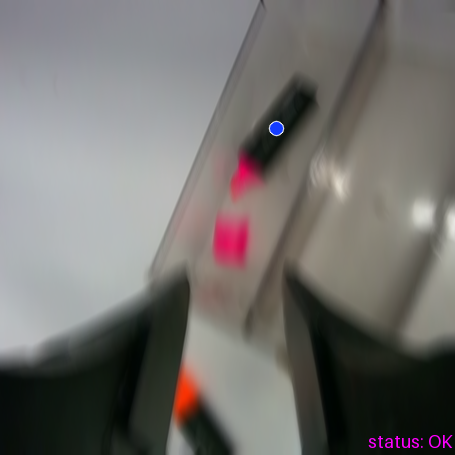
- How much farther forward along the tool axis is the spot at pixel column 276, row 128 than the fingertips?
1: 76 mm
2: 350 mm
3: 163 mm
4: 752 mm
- 3
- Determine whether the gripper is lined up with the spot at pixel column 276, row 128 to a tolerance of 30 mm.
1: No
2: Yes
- 1
